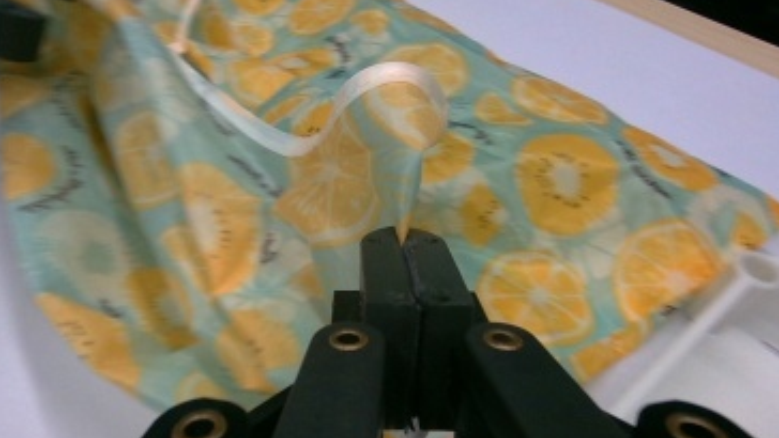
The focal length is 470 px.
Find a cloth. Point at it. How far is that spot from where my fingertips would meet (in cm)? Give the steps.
Where the fingertips would meet: pixel (395, 263), depth ~ 11.2 cm
Cloth: pixel (210, 163), depth ~ 17.8 cm
Forward = object depth - fingertip depth = 17.8 - 11.2 = 6.6 cm
Right of the fingertips ~ -6.5 cm
Down from the fingertips ~ -3.5 cm
Straight-line distance = sqrt(forward**2 + right**2 + down**2) = sqrt(6.6**2 + (-6.5)**2 + (-3.5)**2) = 9.9 cm
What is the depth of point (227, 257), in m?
0.172
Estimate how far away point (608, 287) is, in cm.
19.9
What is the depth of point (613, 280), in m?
0.200
